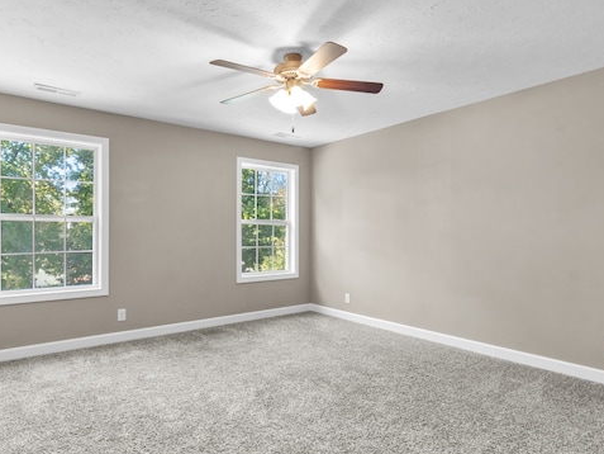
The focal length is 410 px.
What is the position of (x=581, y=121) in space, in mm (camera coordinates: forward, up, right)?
(3439, 835, 2213)

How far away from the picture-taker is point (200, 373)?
3.33 m

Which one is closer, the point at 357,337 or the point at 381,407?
the point at 381,407

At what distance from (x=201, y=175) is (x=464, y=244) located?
301 cm

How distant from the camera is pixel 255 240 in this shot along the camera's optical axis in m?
5.57

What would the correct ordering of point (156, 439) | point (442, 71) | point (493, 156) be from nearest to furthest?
point (156, 439) < point (442, 71) < point (493, 156)

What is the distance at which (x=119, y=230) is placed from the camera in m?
4.27

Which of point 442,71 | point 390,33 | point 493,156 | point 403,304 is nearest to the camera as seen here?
point 390,33

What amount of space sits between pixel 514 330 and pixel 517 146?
165 centimetres

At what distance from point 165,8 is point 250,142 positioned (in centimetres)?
308

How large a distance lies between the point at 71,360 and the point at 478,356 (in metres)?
3.73

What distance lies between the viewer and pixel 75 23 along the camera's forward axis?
2467 millimetres

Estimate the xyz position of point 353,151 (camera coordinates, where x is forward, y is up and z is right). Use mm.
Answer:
(5444, 974, 663)

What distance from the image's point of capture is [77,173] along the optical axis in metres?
4.10

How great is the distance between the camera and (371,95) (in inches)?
151

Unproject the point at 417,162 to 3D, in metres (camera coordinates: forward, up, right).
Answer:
(4.69, 0.70, 1.27)

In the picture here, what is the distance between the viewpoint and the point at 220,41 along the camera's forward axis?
2735mm

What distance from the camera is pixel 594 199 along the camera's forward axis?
3.37 meters

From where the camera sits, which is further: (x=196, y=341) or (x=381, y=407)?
(x=196, y=341)

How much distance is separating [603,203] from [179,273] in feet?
13.3

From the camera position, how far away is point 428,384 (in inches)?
126

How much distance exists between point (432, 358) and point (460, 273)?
93cm

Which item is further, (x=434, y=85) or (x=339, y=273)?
(x=339, y=273)
